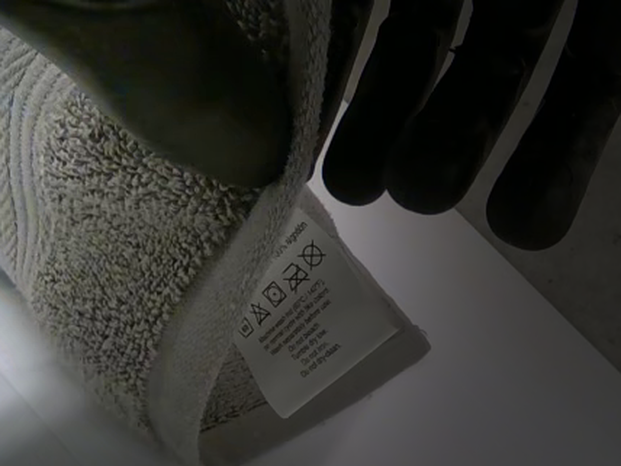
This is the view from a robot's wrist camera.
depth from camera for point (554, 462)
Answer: The camera is 39 centimeters from point (554, 462).
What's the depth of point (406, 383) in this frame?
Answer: Roughly 35 centimeters from the viewpoint.
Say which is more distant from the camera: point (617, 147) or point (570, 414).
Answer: Point (617, 147) lies farther out.
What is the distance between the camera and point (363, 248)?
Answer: It's roughly 45 centimeters from the lens.
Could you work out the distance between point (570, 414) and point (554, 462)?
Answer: Close to 9 centimeters.
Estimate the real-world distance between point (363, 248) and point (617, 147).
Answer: Around 32 centimeters, point to point.
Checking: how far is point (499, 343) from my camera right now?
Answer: Maybe 48 centimeters.
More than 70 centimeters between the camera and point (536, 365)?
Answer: no
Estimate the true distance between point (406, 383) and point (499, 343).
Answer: I'd say 16 centimeters.
